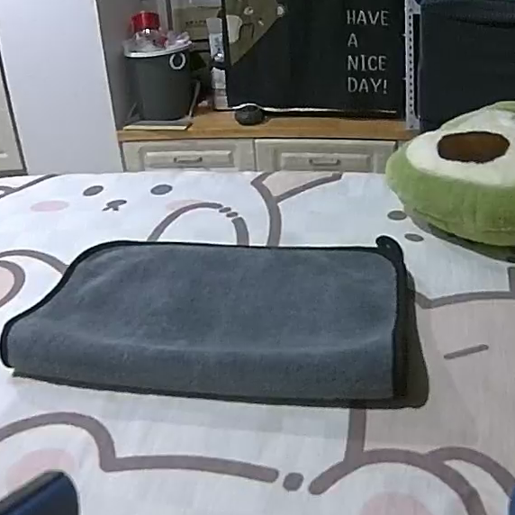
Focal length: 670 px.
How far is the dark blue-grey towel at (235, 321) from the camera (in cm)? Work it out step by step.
Actual size: about 29.6 cm
Endpoints: (6, 326), (407, 319)
Size in pixels = sqrt((407 - 6)^2 + (326 - 319)^2) = 401 px
Distance from the camera = focal length * actual size / size in pixels = 670 * 29.6 / 401 = 49.5 cm
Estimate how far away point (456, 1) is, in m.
1.107
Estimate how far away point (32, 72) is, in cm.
215.9
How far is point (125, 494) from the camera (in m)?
0.386
